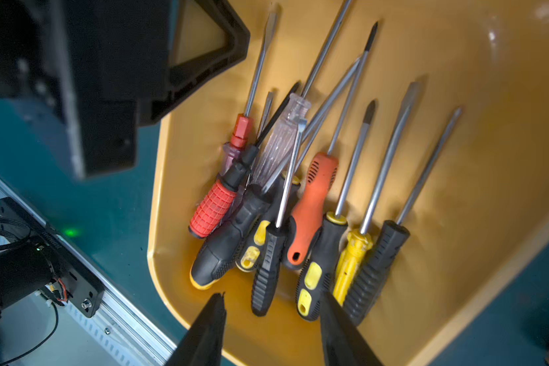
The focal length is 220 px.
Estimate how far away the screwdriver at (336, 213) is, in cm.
14.2
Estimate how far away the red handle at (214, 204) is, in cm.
15.4
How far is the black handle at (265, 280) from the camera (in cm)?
16.4
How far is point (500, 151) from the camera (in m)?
0.105
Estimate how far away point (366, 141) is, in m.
0.145
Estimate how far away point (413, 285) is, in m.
0.125
